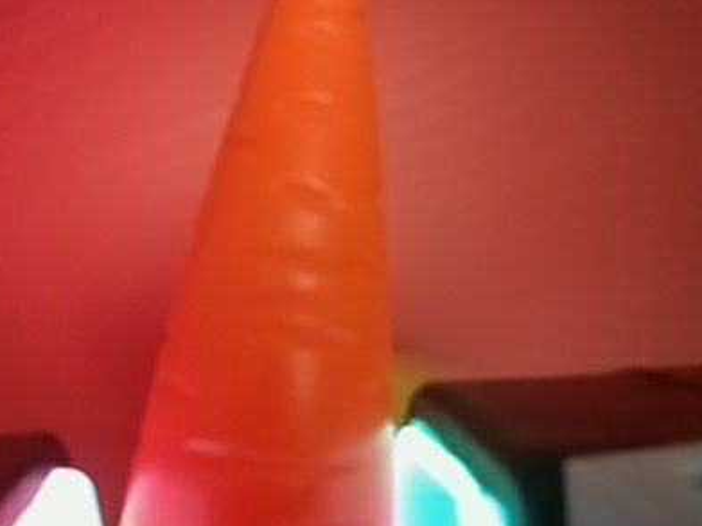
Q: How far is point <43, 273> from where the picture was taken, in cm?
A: Maybe 13 cm.
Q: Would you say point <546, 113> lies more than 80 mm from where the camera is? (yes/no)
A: Yes
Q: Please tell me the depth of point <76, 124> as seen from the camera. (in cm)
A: It's 13 cm away.
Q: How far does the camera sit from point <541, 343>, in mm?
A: I'd say 156 mm.
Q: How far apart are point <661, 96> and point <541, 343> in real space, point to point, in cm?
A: approx 7 cm
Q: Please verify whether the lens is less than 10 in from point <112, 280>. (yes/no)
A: Yes
